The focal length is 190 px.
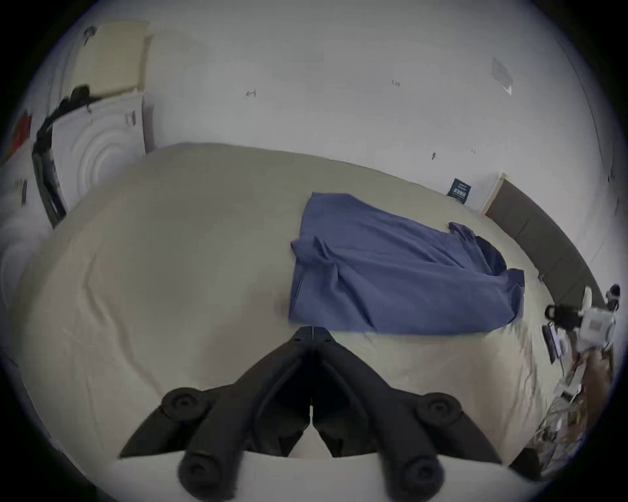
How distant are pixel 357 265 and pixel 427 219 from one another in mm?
383

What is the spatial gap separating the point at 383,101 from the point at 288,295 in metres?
0.927

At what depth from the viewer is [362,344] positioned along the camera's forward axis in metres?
0.199

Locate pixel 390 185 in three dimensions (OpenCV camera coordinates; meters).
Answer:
(0.308, -0.272, 0.686)

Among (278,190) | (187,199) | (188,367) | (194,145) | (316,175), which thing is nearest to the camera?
(188,367)

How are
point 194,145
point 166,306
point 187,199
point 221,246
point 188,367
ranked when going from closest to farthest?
point 188,367, point 166,306, point 221,246, point 187,199, point 194,145

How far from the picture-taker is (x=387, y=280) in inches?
10.72

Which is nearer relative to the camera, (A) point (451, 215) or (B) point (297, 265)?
(B) point (297, 265)

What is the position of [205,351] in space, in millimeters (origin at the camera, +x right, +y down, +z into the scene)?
(-112, 102, 152)

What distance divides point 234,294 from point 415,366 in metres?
0.246

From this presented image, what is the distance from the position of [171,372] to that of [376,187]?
2.292 feet

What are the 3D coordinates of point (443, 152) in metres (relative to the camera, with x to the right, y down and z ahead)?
(0.721, -0.553, 0.774)

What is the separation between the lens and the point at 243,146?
30.29 inches

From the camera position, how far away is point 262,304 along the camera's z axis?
0.209 m

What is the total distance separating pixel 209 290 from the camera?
8.05 inches

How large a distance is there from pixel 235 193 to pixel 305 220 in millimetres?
181

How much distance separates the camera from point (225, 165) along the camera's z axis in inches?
20.45

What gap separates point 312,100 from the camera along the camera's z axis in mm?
653

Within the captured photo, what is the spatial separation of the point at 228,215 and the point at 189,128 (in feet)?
2.786

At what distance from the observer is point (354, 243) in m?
0.321

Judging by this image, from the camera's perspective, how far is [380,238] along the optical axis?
34.3 cm

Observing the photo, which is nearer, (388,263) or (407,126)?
(388,263)

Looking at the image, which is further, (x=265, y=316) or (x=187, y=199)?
(x=187, y=199)
